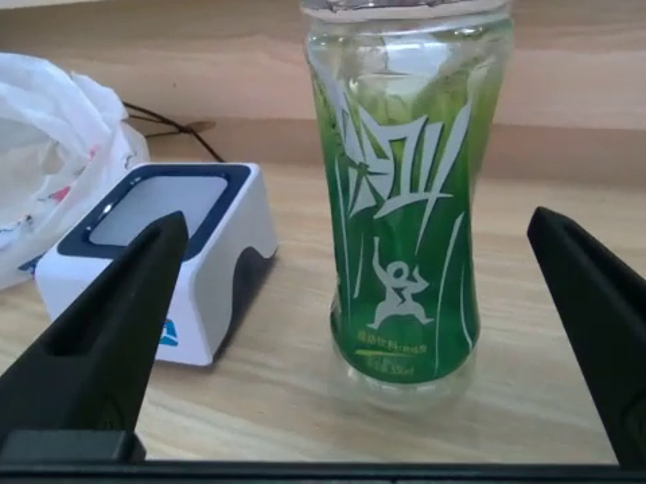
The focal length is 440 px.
**Farther one, point (466, 441) or point (268, 272)? Reply in plain English.**
Point (268, 272) is deeper.

**Point (518, 104) or point (15, 274): which one is farther away from the camera? Reply in plain English.**
The more distant is point (518, 104).

**Guess how far point (573, 36) is from the lens. Report lengths in cm. Roughly is fine. Reply in plain English.**
Roughly 40 centimetres from the viewpoint.

**Tell me the distance from the viewpoint to point (540, 151). Report lengths in cm. Roughly is fine. Reply in plain English.**
It's roughly 41 centimetres from the lens.

**Give me the range from the camera to point (58, 31). Report lengths in cm. Roughly is fine. Reply in plain English.**
Somewhere near 62 centimetres.

